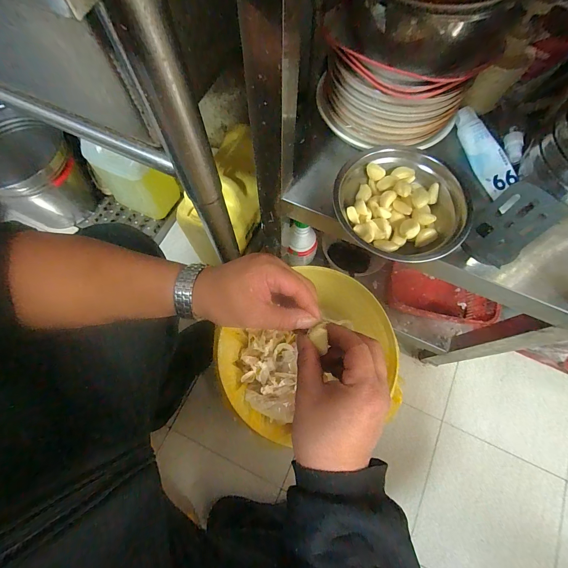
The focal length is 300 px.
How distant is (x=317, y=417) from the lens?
0.247 m

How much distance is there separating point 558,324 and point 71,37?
2.008ft

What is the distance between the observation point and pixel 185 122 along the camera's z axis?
10.60 inches

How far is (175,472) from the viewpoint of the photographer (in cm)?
69.6

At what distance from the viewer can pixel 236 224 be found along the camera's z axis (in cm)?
60.7

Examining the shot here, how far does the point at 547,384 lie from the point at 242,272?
3.085ft

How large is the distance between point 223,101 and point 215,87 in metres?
0.034

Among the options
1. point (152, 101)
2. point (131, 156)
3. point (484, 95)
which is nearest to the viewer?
point (152, 101)

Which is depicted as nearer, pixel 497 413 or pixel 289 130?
pixel 289 130

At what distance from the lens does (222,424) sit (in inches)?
29.99

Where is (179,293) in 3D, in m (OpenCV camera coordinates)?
(-0.104, 0.010, 0.301)

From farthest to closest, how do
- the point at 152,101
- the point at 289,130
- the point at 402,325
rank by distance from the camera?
1. the point at 402,325
2. the point at 289,130
3. the point at 152,101

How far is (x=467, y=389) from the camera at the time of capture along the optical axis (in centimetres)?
79.1

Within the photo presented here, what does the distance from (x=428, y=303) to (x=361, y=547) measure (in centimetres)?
55.7

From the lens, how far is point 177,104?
0.820 ft

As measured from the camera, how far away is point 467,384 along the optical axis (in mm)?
793

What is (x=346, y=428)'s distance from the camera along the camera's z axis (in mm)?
234

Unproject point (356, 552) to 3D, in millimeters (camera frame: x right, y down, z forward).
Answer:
(52, 192, 217)

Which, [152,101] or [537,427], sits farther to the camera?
[537,427]

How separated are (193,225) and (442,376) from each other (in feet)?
2.323

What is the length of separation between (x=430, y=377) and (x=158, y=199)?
0.917 metres

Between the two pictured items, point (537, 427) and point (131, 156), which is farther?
point (537, 427)

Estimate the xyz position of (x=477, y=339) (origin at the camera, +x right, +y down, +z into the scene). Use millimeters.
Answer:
(353, 100, 552)
